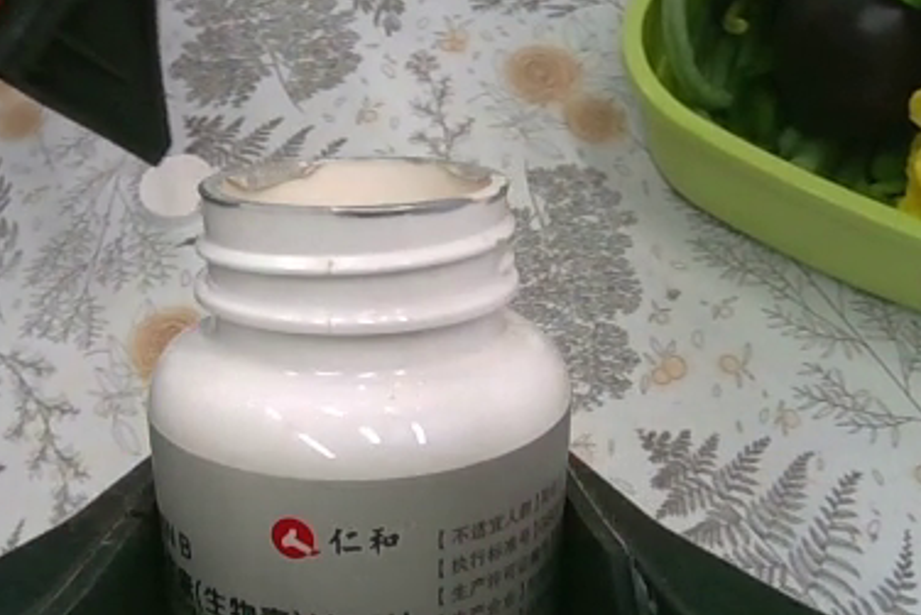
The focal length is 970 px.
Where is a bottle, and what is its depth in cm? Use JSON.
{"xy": [358, 554], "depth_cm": 9.7}
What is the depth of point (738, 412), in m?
0.408
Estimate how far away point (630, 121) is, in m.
0.485
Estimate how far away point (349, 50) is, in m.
0.524
